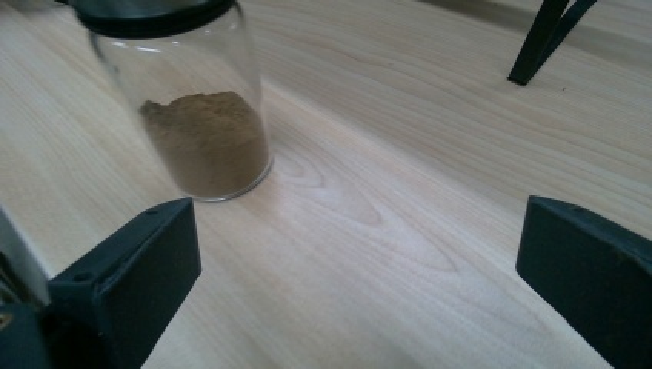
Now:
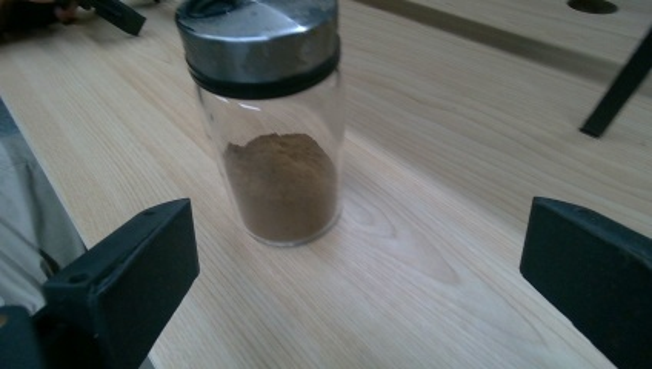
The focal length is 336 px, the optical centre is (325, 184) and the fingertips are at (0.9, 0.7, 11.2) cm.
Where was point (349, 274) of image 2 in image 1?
[277, 223]
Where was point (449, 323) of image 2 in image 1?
[370, 260]
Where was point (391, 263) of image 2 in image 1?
[318, 210]
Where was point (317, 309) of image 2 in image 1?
[244, 257]
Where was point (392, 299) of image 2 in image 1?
[317, 242]
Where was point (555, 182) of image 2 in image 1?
[482, 127]
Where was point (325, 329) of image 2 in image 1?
[250, 274]
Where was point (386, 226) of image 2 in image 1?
[316, 177]
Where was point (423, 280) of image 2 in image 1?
[348, 223]
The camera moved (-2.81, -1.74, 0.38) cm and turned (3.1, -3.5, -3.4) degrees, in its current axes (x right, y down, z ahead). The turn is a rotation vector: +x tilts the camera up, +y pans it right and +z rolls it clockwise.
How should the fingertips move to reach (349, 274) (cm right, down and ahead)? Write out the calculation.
Same point in image 1: (277, 223)
Lens distortion: small
Without the rotation = (277, 223) rotated by (-3.1, 3.5, 3.4) degrees = (295, 239)
Parallax in x = 295 − 349 = -54 px
Pixels from centre = 295 − 325 = -30 px
Depth = (focal length × move right − pixels from centre × move ahead) ÷ parallax = (336 × (-2.81) − (-30) × 0.38) ÷ (-54) = (-944.16 − (-11.4)) ÷ (-54) = -932.76 ÷ (-54) = 17.3 cm
Right of the camera = (x − centre x) × depth ÷ focal length = (349 − 325) × 17.3 ÷ 336 = 1.2 cm
Down from the camera = (y − centre y) × depth ÷ focal length = (274 − 184) × 17.3 ÷ 336 = 4.6 cm
From the fingertips = (right, down, depth) − fingertips = (1.2, 4.6, 17.3) − (0.9, 0.7, 11.2) = (0.3, 3.9, 6.1) cm
Would closing now pinch that exact spot? no
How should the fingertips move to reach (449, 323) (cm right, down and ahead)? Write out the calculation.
Same point in image 1: (370, 260)
Lens distortion: small
Without the rotation = (370, 260) rotated by (-3.1, 3.5, 3.4) degrees = (387, 283)
Parallax in x = 387 − 449 = -62 px
Pixels from centre = 387 − 325 = 62 px
Depth = (focal length × move right − pixels from centre × move ahead) ÷ parallax = (336 × (-2.81) − 62 × 0.38) ÷ (-62) = (-944.16 − 23.56) ÷ (-62) = -967.72 ÷ (-62) = 15.6 cm
Right of the camera = (x − centre x) × depth ÷ focal length = (449 − 325) × 15.6 ÷ 336 = 5.8 cm
Down from the camera = (y − centre y) × depth ÷ focal length = (323 − 184) × 15.6 ÷ 336 = 6.5 cm
From the fingertips = (right, down, depth) − fingertips = (5.8, 6.5, 15.6) − (0.9, 0.7, 11.2) = (4.9, 5.8, 4.4) cm
Would closing now pinch that exact spot? no
